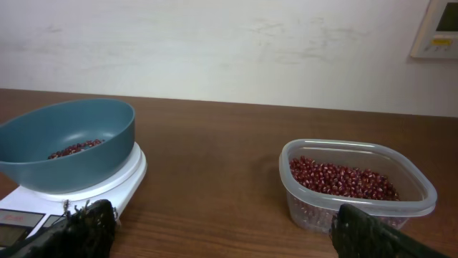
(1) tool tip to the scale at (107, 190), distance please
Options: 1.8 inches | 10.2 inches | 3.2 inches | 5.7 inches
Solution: 10.2 inches
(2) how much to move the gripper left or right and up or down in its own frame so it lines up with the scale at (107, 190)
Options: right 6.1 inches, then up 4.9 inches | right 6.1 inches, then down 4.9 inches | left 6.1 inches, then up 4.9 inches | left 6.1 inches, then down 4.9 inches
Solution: left 6.1 inches, then down 4.9 inches
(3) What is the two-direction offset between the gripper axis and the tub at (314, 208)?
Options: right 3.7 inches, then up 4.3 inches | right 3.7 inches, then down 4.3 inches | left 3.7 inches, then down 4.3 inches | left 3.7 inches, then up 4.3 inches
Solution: right 3.7 inches, then down 4.3 inches
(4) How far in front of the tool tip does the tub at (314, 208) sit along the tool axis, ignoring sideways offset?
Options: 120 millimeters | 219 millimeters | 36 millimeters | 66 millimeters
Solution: 120 millimeters
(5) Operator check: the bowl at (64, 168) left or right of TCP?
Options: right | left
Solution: left
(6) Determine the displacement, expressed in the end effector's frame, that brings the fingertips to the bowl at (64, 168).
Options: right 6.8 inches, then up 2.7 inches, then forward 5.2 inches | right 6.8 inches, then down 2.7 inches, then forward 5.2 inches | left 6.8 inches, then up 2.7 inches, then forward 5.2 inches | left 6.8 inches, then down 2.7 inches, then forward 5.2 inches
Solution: left 6.8 inches, then down 2.7 inches, then forward 5.2 inches
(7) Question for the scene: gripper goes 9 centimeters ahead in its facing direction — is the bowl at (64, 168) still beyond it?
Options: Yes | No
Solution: Yes
